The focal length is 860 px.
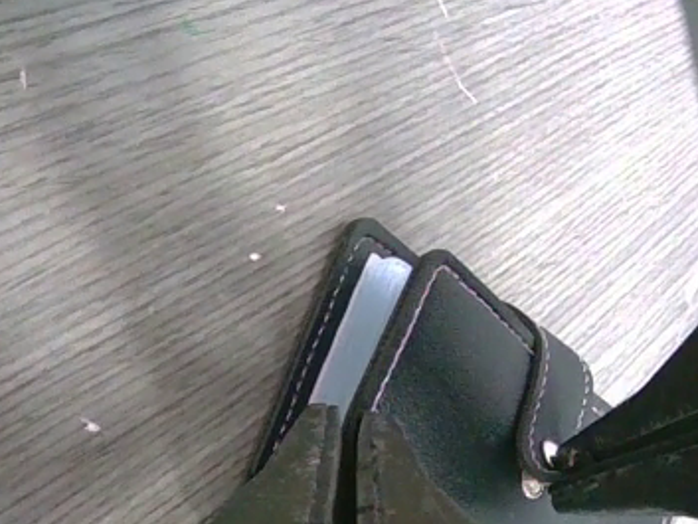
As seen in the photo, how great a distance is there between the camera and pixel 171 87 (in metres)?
0.154

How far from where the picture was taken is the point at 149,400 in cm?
14.5

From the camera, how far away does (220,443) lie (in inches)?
6.06

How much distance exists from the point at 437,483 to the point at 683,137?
18.2 cm

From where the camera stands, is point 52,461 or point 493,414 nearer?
point 52,461

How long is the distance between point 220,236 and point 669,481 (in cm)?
8.7

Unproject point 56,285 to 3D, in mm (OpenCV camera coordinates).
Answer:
(-46, 4, 136)

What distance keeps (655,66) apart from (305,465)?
21.6 centimetres

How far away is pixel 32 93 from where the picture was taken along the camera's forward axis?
0.447ft

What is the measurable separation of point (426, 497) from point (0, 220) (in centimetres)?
7.7

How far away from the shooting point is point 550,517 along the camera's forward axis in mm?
174

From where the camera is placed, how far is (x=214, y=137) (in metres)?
0.159

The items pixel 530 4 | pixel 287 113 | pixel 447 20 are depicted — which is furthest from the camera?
pixel 530 4

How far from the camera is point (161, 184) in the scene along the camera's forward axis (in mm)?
151

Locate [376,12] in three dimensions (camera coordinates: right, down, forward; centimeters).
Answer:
(0.6, -5.4, 19.1)

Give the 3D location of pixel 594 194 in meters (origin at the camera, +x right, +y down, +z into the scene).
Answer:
(0.071, -0.019, 0.248)

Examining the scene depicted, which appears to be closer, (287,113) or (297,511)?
(297,511)

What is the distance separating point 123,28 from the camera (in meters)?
0.148

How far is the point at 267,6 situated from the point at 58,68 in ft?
0.155

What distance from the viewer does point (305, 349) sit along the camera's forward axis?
168mm

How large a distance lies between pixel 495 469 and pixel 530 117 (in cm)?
10.2

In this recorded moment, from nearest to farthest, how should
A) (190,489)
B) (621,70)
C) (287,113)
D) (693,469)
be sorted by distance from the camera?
(693,469)
(190,489)
(287,113)
(621,70)
